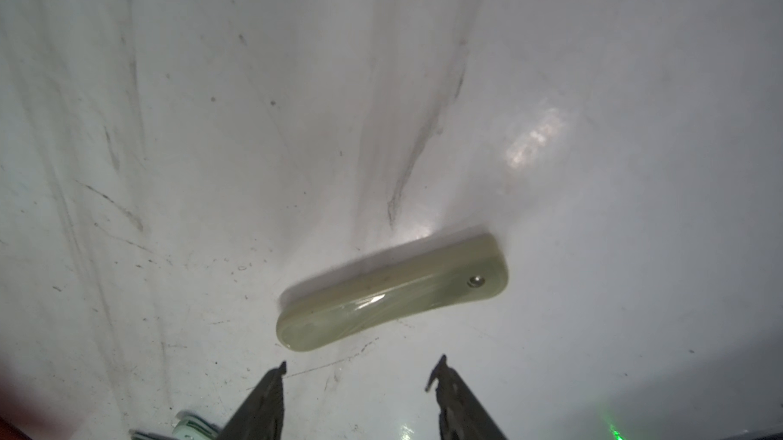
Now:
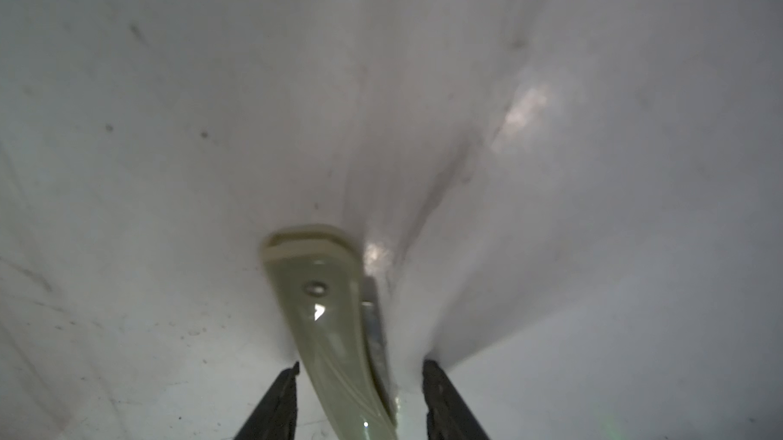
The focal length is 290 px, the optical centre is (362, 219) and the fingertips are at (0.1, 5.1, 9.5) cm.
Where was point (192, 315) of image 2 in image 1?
[243, 250]
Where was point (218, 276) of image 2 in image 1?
[268, 214]
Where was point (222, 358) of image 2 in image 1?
[260, 294]
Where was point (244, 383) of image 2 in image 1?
[274, 320]
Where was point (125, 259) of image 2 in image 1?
[203, 200]
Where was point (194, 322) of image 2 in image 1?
[243, 257]
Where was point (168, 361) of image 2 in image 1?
[217, 297]
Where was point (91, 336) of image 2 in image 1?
[161, 274]
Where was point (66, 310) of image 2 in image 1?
[148, 248]
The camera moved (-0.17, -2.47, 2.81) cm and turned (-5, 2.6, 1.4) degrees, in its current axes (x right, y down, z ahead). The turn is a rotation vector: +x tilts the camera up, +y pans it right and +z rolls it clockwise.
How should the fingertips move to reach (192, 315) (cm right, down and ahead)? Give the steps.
Same point in image 1: (243, 250)
Lens distortion: small
With the camera's turn undone = (243, 250) rotated by (5, -2.6, -1.4) degrees = (229, 228)
Shift in y = 228 − 315 = -87 px
Pixels from centre = 228 − 219 = 9 px
Depth = (focal length × move down − pixels from centre × move ahead) / shift = (290 × (-2.47) − 9 × 2.81) / (-87) = (-716.3 − 25.29) / (-87) = -741.59 / (-87) = 8.5 cm
Right of the camera = (x − centre x) × depth / focal length = (192 − 362) × 8.5 / 290 = -5.0 cm
Down from the camera = (y − centre y) × depth / focal length = (315 − 219) × 8.5 / 290 = 2.8 cm
Offset = (right, down, depth) − fingertips = (-5.0, 2.8, 8.5) − (0.1, 5.1, 9.5) = (-5.1, -2.3, -1.0) cm
Is that point where the fingertips would close? no
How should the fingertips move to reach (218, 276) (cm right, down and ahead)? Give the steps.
Same point in image 1: (268, 214)
Lens distortion: small
With the camera's turn undone = (268, 214) rotated by (5, -2.6, -1.4) degrees = (252, 191)
Shift in y = 191 − 276 = -85 px
Pixels from centre = 191 − 219 = -28 px
Depth = (focal length × move down − pixels from centre × move ahead) / shift = (290 × (-2.47) − (-28) × 2.81) / (-85) = (-716.3 − (-78.68)) / (-85) = -637.62 / (-85) = 7.5 cm
Right of the camera = (x − centre x) × depth / focal length = (218 − 362) × 7.5 / 290 = -3.7 cm
Down from the camera = (y − centre y) × depth / focal length = (276 − 219) × 7.5 / 290 = 1.5 cm
Offset = (right, down, depth) − fingertips = (-3.7, 1.5, 7.5) − (0.1, 5.1, 9.5) = (-3.8, -3.6, -2.0) cm
Is that point where the fingertips would close? no
